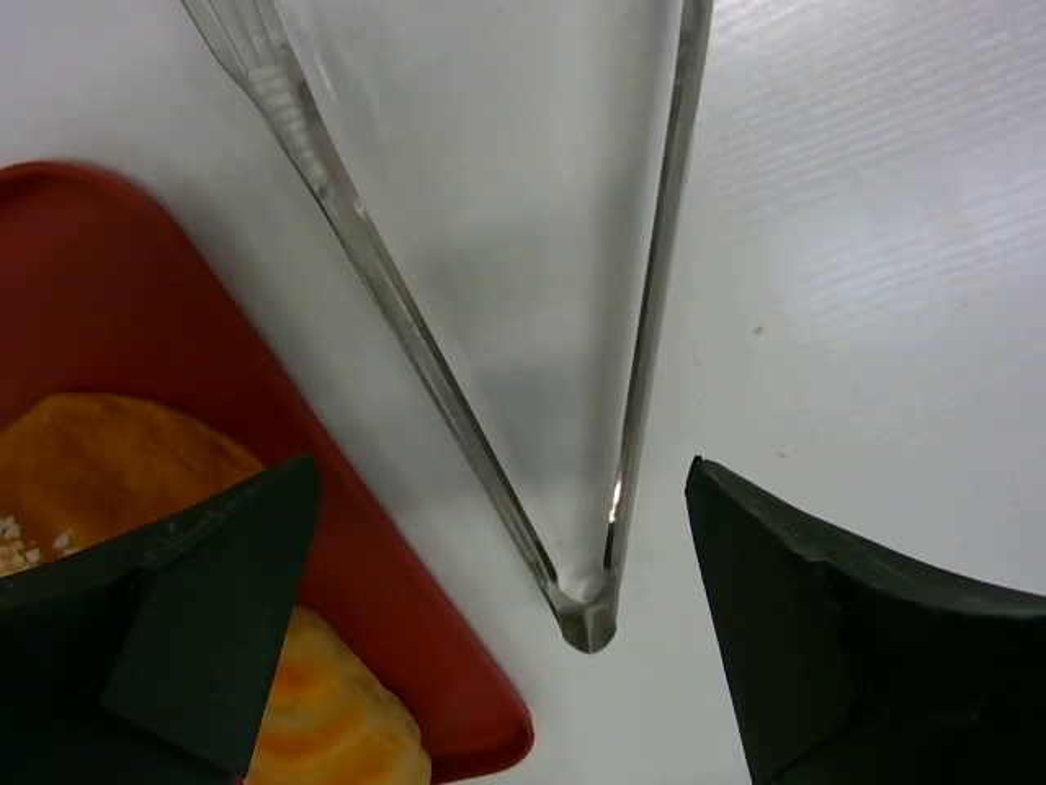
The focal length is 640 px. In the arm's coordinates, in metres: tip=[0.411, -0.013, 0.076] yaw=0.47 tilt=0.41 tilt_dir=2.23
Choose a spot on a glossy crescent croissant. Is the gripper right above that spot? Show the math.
Glossy crescent croissant: at (335, 728)
Going straight down, the gripper lands at: (523, 359)
Offset right in the picture: about -0.077 m
Offset up in the picture: about -0.156 m
Picture right, in the arm's axes = (cos(yaw), sin(yaw)) = (cos(0.47), sin(0.47)) = (0.892, 0.453)
Picture up, in the arm's axes = (-sin(yaw), cos(yaw)) = (-0.453, 0.892)
Move = offset right * picture right + offset up * picture up = -0.077 * (0.892, 0.453) + (-0.156) * (-0.453, 0.892) = (0.002, -0.174) m
New position = tip + move = (0.411, -0.013) + (0.002, -0.174) = (0.413, -0.187) m
Distance to move = sqrt(0.002^2 + (-0.174)^2) = 0.174 m
Lined up (within 0.02 m)? 0.174 >= 0.02, so no
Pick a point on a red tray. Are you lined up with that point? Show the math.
Red tray: at (115, 306)
Going straight down, the gripper lands at: (523, 359)
Offset right in the picture: about -0.130 m
Offset up in the picture: about 0.018 m
Picture right, in the arm's axes = (cos(yaw), sin(yaw)) = (cos(0.47), sin(0.47)) = (0.892, 0.453)
Picture up, in the arm's axes = (-sin(yaw), cos(yaw)) = (-0.453, 0.892)
Move = offset right * picture right + offset up * picture up = -0.130 * (0.892, 0.453) + 0.018 * (-0.453, 0.892) = (-0.124, -0.043) m
New position = tip + move = (0.411, -0.013) + (-0.124, -0.043) = (0.287, -0.056) m
Distance to move = sqrt((-0.124)^2 + (-0.043)^2) = 0.131 m
Lined up (within 0.02 m)? 0.131 >= 0.02, so no
